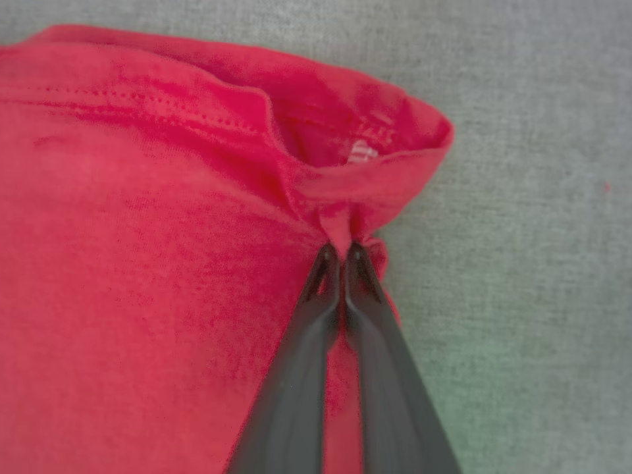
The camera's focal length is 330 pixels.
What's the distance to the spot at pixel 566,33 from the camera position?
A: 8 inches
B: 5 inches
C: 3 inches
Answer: B
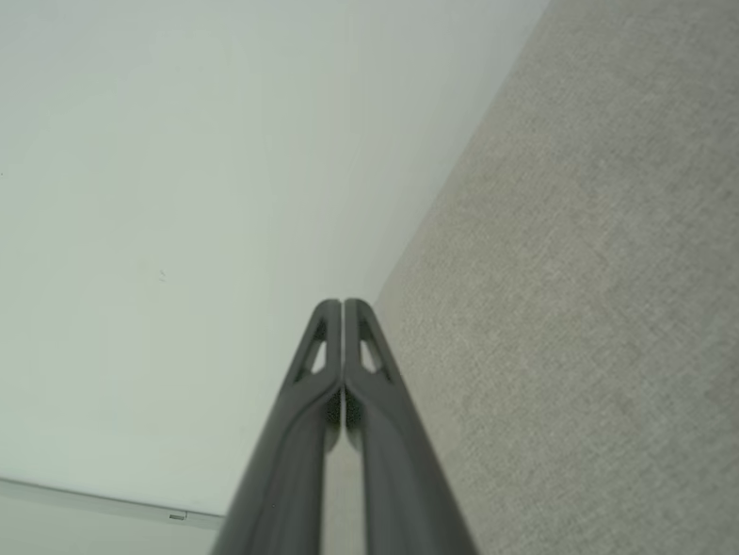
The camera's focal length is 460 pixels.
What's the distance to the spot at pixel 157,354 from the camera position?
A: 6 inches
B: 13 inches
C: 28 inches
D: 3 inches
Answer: C
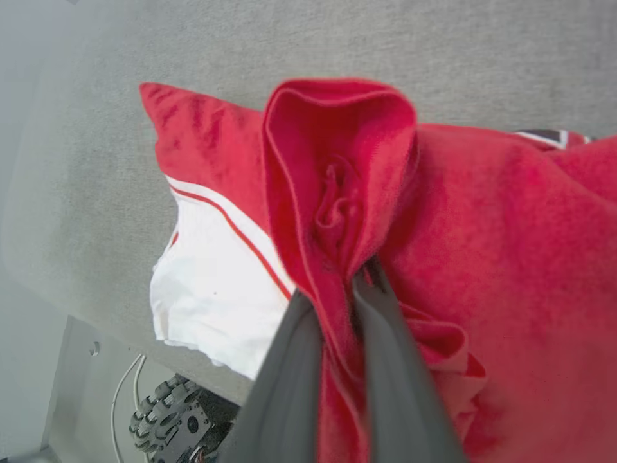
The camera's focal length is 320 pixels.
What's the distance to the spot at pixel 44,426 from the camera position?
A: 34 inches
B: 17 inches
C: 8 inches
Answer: A
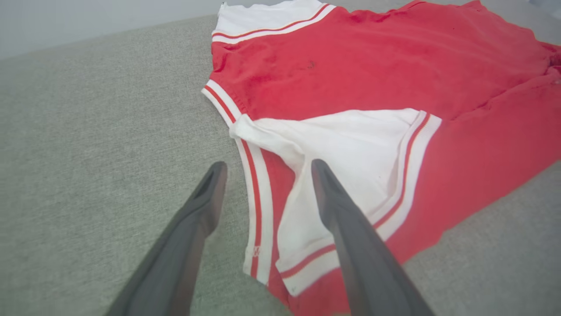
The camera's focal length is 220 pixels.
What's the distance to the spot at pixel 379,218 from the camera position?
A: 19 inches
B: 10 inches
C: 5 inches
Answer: C
